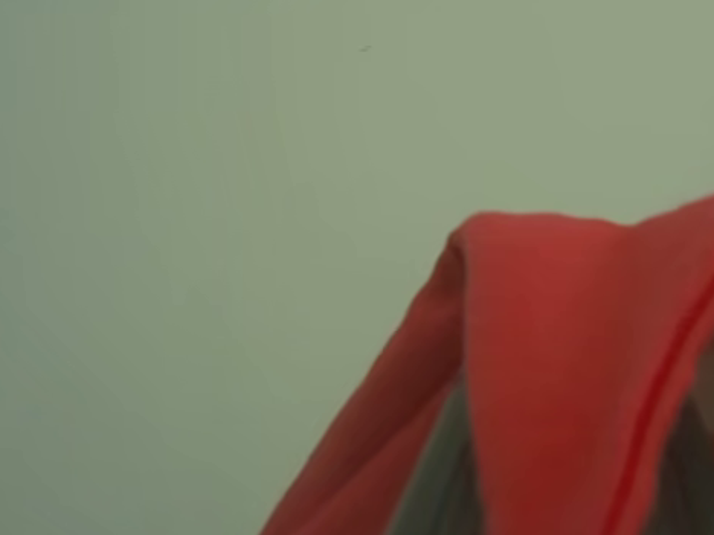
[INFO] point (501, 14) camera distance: 49.8 cm
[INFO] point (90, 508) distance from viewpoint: 54.7 cm
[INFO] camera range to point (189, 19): 47.0 cm
